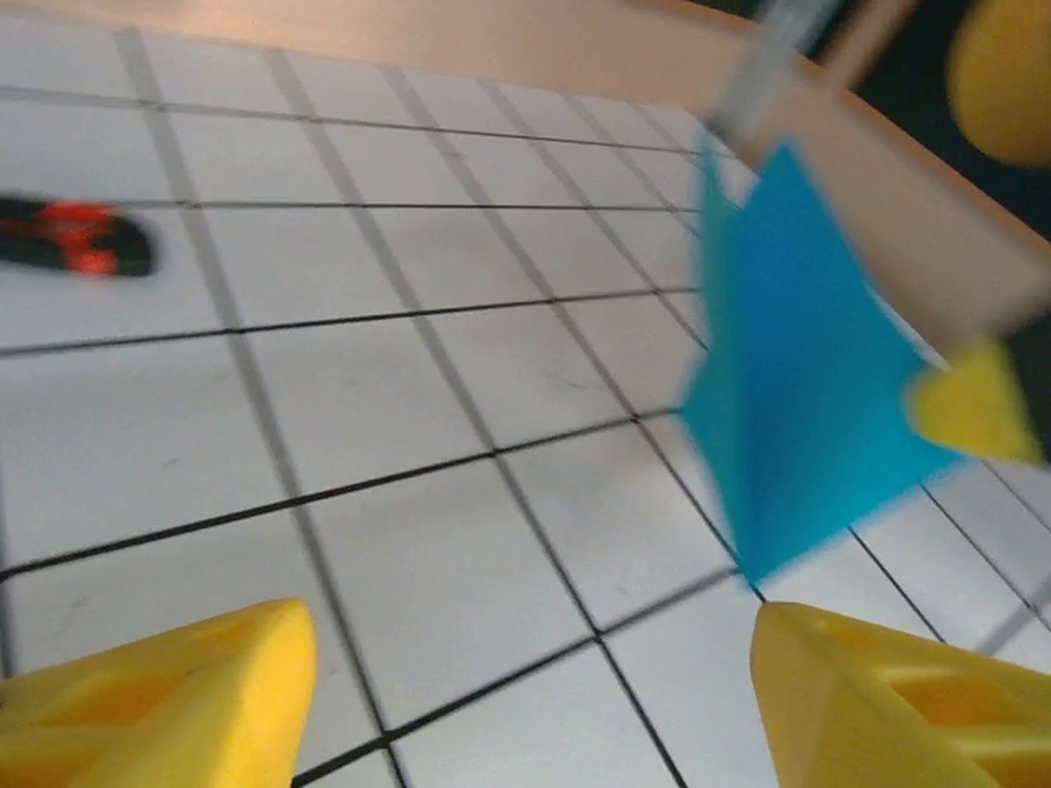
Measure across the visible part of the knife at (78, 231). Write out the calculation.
Physical size ≈ 3.4 cm
Endpoints: (74, 273), (81, 203)
Size in pixels = √((81 − 74)² + (273 − 203)²) = 70 px
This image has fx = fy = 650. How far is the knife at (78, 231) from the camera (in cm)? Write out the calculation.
Depth = focal length × physical size / size in pixels = 650 × 3.4 / 70 = 31.6 cm
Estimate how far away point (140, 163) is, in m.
0.37
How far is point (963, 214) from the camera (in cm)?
63.1
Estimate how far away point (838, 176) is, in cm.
72.4
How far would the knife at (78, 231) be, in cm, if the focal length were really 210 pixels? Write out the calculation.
Depth = focal length × physical size / size in pixels = 210 × 3.4 / 70 = 10.2 cm
